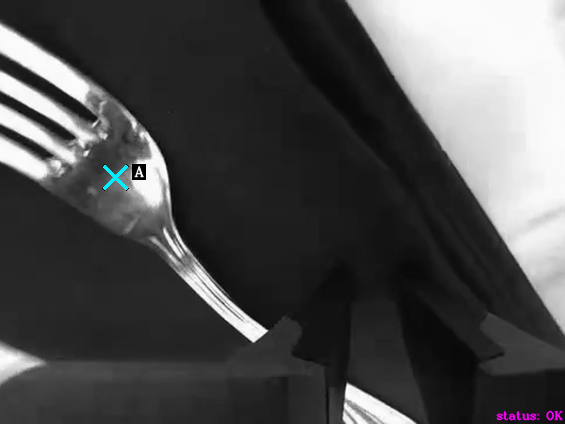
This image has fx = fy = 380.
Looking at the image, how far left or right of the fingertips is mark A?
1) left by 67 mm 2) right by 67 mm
1)
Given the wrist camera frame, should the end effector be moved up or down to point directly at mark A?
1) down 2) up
2)
